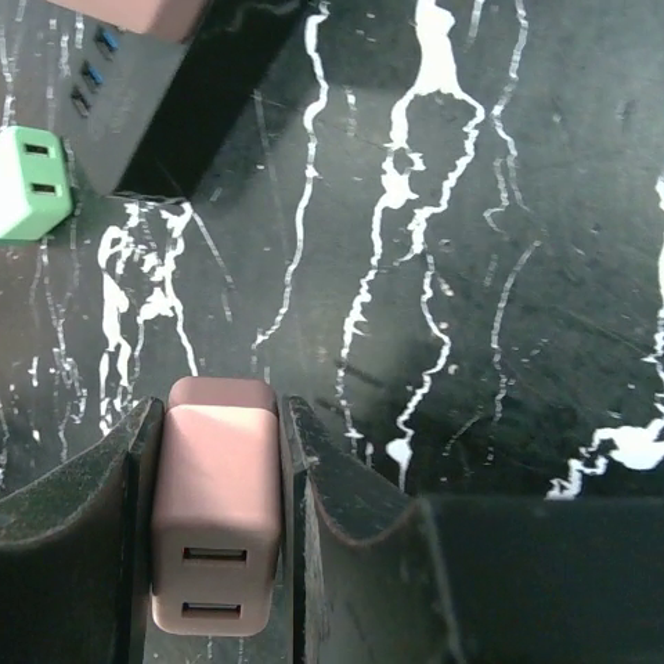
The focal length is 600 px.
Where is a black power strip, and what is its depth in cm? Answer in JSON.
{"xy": [157, 93], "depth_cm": 17.2}
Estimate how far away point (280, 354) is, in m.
0.189
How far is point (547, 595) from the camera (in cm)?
3.1
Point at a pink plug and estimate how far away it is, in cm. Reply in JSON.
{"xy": [217, 483], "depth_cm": 11.9}
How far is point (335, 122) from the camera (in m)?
0.166
